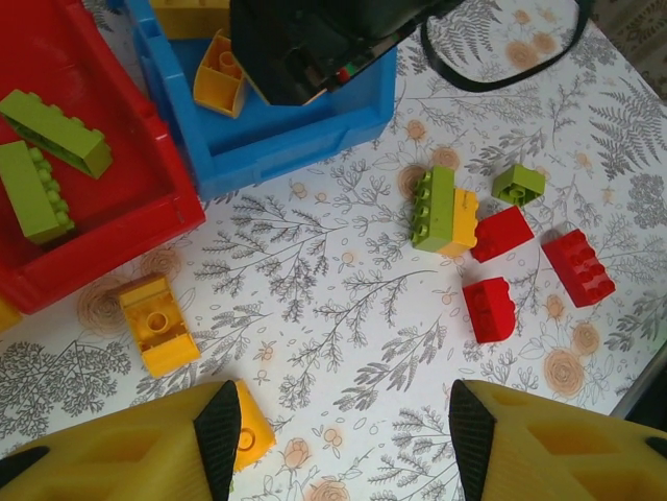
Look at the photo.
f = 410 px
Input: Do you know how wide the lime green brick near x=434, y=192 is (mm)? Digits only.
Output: 31
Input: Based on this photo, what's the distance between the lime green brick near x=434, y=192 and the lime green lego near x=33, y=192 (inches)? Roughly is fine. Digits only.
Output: 11
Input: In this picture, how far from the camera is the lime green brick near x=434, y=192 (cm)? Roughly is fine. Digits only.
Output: 32
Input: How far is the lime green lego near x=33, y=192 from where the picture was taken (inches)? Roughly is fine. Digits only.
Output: 10
